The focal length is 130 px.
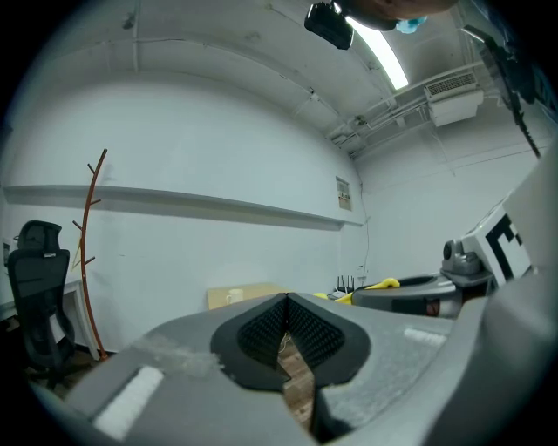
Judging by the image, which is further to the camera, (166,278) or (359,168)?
(359,168)

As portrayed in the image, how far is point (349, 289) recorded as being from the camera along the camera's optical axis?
164.7cm

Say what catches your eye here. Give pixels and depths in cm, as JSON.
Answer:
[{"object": "cup", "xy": [233, 296], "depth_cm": 65.2}]

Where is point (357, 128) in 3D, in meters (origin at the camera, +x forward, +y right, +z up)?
(1.723, 1.296, 1.618)

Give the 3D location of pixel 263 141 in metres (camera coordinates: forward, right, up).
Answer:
(1.269, -0.176, 0.898)

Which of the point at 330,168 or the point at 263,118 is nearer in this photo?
the point at 263,118

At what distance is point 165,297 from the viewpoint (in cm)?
75.3

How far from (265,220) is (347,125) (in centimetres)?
198.0

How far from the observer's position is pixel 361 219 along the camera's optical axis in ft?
7.189

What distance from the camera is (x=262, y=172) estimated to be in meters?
1.212

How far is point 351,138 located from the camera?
1.941 m

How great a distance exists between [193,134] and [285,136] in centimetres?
104.1

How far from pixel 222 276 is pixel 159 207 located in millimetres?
769

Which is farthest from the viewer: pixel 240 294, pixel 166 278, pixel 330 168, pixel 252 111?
pixel 330 168

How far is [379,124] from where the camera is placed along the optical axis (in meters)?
1.582

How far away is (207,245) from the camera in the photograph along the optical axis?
1.009 m

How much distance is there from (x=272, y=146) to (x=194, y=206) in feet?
3.277

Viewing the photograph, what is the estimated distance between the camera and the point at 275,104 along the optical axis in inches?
57.85
